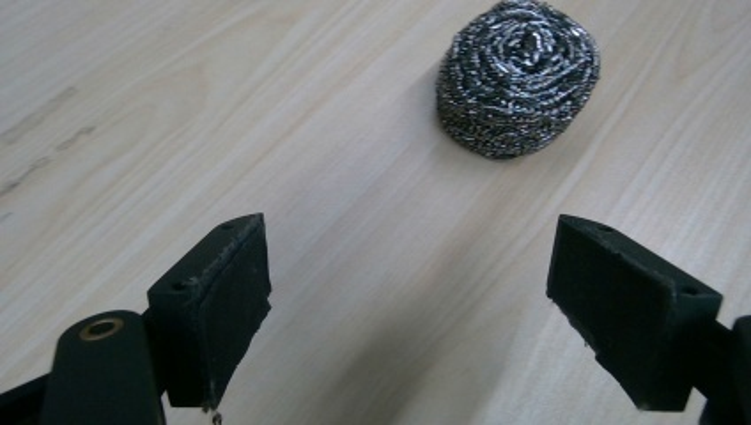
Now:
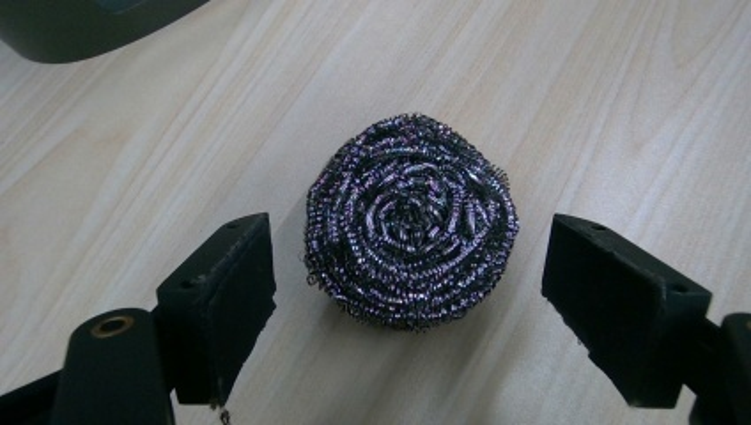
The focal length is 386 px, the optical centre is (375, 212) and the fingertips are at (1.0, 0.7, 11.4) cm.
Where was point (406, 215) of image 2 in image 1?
[527, 45]
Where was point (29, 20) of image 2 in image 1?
out of view
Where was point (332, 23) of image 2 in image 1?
out of view
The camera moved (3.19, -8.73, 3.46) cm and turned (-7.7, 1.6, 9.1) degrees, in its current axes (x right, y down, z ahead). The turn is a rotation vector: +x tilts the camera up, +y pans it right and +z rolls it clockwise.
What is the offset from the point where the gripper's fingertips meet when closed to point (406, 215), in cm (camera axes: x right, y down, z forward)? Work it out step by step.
Same point in image 1: (527, 45)
Lens distortion: small
Corrected for the turn = (527, 45) rotated by (7.7, -1.6, -9.1) degrees = (491, -42)
Parallax in y = -42 − 215 = -257 px
Pixels from centre = -42 − 212 = -254 px
Depth = (focal length × move down − pixels from centre × move ahead) ÷ parallax = (386 × (-8.73) − (-254) × 3.46) ÷ (-257) = (-3369.78 − (-878.84)) ÷ (-257) = -2490.94 ÷ (-257) = 9.7 cm
Right of the camera = (x − centre x) × depth ÷ focal length = (406 − 375) × 9.7 ÷ 386 = 0.8 cm
Down from the camera = (y − centre y) × depth ÷ focal length = (215 − 212) × 9.7 ÷ 386 = 0.1 cm
From the fingertips = (right, down, depth) − fingertips = (0.8, 0.1, 9.7) − (1.0, 0.7, 11.4) = (-0.2, -0.6, -1.7) cm
Would the fingertips close on that exact spot? maybe
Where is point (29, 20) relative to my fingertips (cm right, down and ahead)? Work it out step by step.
Same point in image 1: out of view, so can't triangulate
Depth by eye ≈ 13.7 cm
Right of the camera = (x − centre x) × depth ÷ focal length = (29 − 375) × 13.7 ÷ 386 = -12.3 cm
Down from the camera = (y − centre y) × depth ÷ focal length = (20 − 212) × 13.7 ÷ 386 = -6.8 cm
From the fingertips = (right, down, depth) − fingertips = (-12.3, -6.8, 13.7) − (1.0, 0.7, 11.4) = (-13.3, -7.5, 2.3) cm
Would the fingertips close on that exact spot? no
